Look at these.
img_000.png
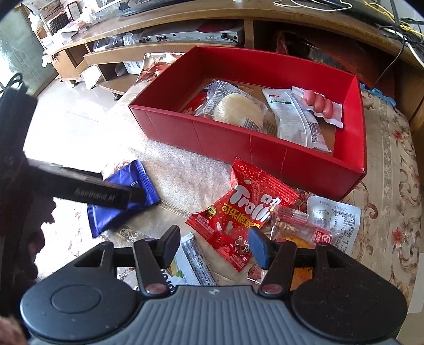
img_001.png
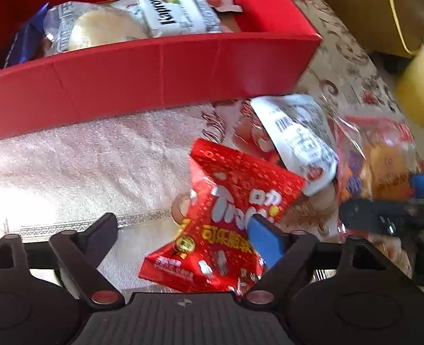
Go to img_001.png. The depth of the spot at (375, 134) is 12.8 cm.
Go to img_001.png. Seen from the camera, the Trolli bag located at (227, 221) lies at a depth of 14.6 cm.
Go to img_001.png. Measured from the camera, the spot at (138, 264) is 15.2 cm away.
